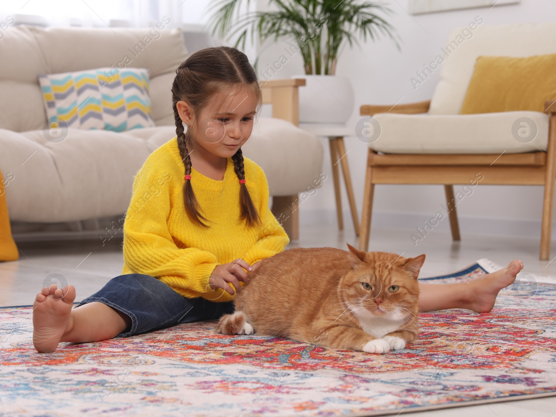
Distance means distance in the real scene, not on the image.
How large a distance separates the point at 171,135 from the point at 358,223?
50.4 inches

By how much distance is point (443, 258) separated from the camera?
258 cm

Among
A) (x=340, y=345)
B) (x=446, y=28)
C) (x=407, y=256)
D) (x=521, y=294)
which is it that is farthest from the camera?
(x=446, y=28)

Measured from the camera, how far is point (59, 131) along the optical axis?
258 centimetres

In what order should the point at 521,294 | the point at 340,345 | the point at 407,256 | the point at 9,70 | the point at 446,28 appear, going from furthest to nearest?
the point at 446,28, the point at 9,70, the point at 407,256, the point at 521,294, the point at 340,345

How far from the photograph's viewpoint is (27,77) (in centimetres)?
309

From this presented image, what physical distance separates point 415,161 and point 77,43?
1.77 m

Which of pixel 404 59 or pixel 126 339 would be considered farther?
pixel 404 59

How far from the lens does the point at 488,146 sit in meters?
2.45

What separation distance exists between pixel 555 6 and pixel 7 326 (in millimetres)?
3017

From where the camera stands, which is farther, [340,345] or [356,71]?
[356,71]

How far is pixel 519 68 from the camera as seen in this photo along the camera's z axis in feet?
9.31

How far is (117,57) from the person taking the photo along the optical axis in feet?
10.9

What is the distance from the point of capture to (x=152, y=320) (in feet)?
4.20

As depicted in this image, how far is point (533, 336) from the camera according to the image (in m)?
1.24

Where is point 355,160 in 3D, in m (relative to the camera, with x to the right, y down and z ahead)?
(0.50, -0.30, 4.17)

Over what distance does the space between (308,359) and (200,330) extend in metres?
0.33

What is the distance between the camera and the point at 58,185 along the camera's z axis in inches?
94.6

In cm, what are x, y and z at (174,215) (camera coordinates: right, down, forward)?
(-22, 1, 138)

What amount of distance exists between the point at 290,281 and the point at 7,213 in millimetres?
1462

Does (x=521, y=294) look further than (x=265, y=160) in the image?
No

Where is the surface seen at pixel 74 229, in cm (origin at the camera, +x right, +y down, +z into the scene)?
(-104, 11, 336)

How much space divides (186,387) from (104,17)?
3179mm
